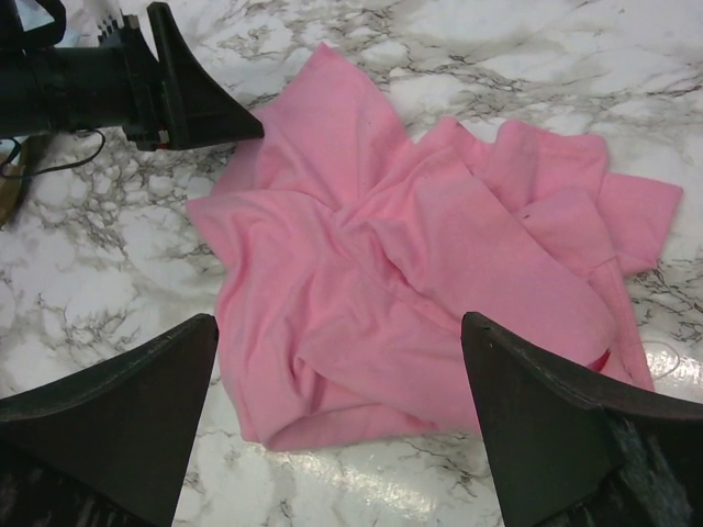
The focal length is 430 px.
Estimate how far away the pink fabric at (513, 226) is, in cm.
32.4
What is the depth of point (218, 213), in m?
0.38
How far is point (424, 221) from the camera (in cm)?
29.5
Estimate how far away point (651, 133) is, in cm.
28.7
